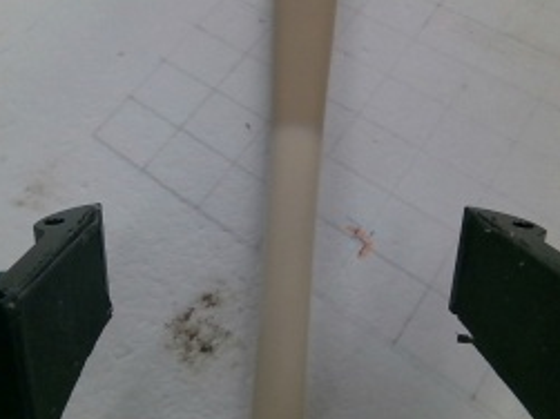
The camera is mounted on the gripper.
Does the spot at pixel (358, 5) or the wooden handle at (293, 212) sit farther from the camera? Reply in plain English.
the spot at pixel (358, 5)
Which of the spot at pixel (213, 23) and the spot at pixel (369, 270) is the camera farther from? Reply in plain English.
The spot at pixel (213, 23) is farther.
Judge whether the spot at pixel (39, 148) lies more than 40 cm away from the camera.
No
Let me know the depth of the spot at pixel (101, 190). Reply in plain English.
It's 15.7 cm away.
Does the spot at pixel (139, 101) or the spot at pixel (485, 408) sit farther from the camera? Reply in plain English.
The spot at pixel (139, 101) is more distant.
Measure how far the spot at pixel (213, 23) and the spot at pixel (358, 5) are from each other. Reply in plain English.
About 5.6 cm apart.
